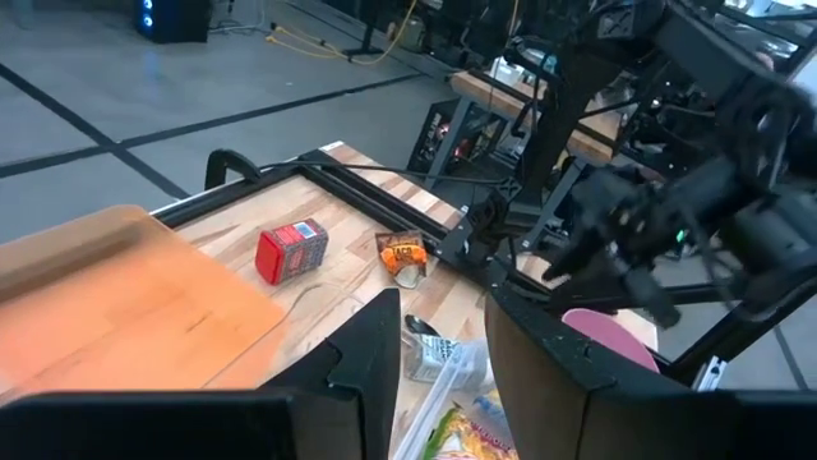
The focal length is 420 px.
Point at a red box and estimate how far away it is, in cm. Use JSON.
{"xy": [290, 249], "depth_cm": 53.0}
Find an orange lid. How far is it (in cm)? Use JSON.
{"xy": [116, 307], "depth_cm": 45.2}
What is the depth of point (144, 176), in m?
1.969
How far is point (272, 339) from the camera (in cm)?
40.8
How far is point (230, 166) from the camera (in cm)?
69.0
